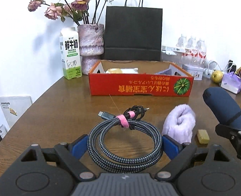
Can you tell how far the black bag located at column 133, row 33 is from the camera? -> roughly 52.7 centimetres
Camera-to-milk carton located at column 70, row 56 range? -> roughly 52.2 centimetres
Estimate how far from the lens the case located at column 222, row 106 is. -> roughly 15.1 centimetres
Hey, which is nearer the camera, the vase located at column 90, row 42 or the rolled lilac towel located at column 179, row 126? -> the rolled lilac towel
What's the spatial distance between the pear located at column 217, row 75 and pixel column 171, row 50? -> roughly 27.5 centimetres
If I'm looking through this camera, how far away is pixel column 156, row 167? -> roughly 17.5 centimetres
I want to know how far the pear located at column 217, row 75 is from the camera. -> roughly 52.9 centimetres
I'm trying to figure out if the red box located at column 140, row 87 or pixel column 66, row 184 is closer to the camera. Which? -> pixel column 66, row 184
